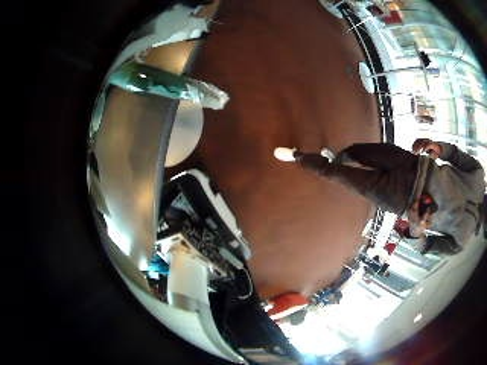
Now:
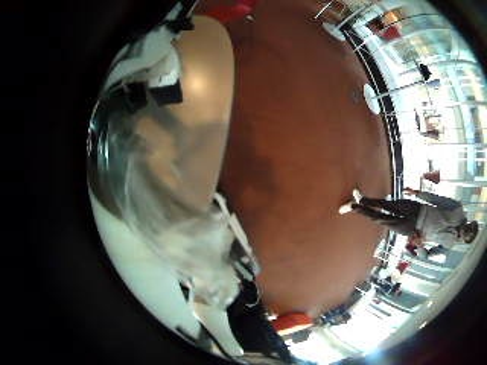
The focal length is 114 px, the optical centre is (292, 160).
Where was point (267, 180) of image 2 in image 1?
[253, 153]
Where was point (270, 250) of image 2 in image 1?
[259, 230]
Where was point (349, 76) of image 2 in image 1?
[344, 52]
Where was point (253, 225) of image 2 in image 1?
[240, 205]
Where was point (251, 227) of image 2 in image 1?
[239, 206]
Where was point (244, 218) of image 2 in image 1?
[231, 196]
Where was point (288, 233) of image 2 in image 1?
[278, 211]
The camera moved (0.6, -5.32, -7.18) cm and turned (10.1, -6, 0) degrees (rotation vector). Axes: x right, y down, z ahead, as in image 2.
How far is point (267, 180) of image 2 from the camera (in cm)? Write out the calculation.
Match in image 1: (253, 153)
Lens distortion: small
Without the rotation = (253, 153) rotated by (-10.1, 6, 0) degrees = (266, 173)
Parallax in y = 173 - 180 = -7 px, too small to triangulate
Depth ≈ 75.5 cm
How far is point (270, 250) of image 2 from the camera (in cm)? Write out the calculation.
Match in image 1: (259, 230)
Lens distortion: too large to triangulate
Depth ≈ 73.2 cm
